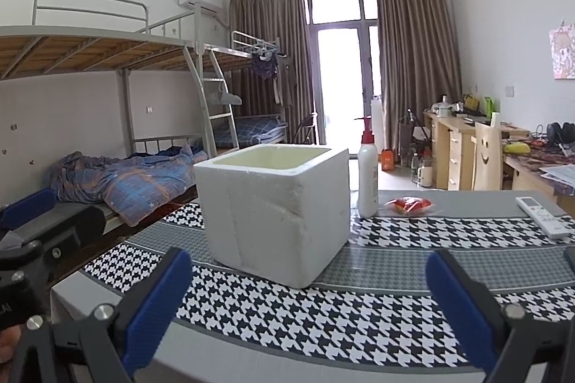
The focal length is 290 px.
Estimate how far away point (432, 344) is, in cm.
24.1
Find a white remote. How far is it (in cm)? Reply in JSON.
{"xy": [543, 218], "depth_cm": 41.4}
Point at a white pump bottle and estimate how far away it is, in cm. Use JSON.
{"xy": [368, 173], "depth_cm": 54.8}
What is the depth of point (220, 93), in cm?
230.8
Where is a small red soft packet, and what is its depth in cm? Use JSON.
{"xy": [409, 204], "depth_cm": 56.0}
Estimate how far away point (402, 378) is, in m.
0.207
